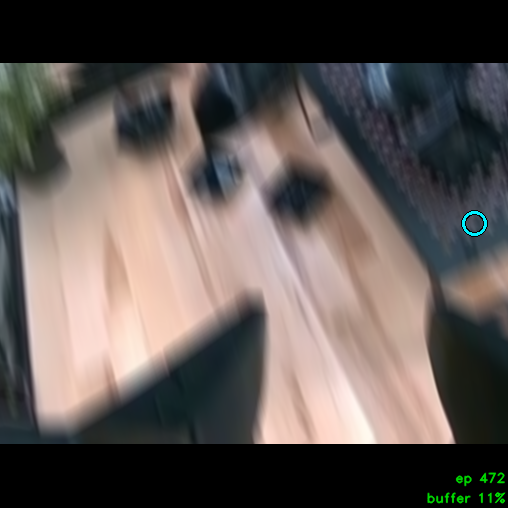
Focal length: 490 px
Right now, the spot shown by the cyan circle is 24.1 centimetres from the gripper tips.
